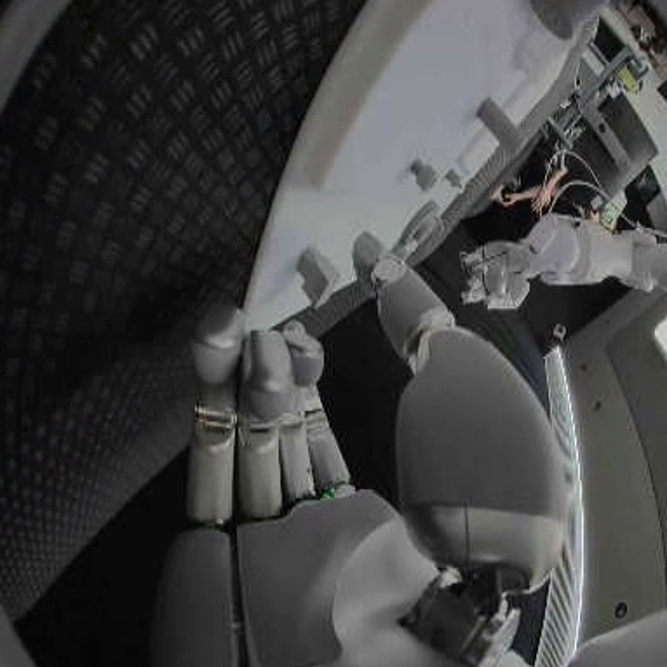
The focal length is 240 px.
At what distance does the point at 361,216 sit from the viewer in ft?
0.55

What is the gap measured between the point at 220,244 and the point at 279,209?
0.095ft

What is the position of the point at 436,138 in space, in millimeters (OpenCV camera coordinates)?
(62, -101, 123)

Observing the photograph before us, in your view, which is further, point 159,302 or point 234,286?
point 234,286

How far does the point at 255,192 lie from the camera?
9.1cm

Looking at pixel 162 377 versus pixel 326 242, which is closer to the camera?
pixel 162 377

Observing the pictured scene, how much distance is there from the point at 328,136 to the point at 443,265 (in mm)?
1796

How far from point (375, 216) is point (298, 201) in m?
0.10

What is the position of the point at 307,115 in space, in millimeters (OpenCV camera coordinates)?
(-11, -67, 77)

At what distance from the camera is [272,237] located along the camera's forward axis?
0.367 feet

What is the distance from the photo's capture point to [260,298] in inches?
5.70

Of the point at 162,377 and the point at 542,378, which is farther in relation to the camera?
the point at 542,378

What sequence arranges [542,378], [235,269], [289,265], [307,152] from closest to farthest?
[307,152]
[235,269]
[289,265]
[542,378]

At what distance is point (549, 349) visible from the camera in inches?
87.29

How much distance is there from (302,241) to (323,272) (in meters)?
0.02

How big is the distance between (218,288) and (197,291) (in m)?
0.01

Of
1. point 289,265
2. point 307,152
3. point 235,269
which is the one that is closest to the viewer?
point 307,152

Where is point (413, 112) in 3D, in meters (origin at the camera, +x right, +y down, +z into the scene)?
(0.034, -0.081, 0.086)

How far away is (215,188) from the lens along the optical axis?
0.246 ft

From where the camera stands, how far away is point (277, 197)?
3.85 inches

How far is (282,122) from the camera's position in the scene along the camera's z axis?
0.247 feet

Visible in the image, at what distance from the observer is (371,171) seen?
0.11 meters

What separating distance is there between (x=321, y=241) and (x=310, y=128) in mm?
74
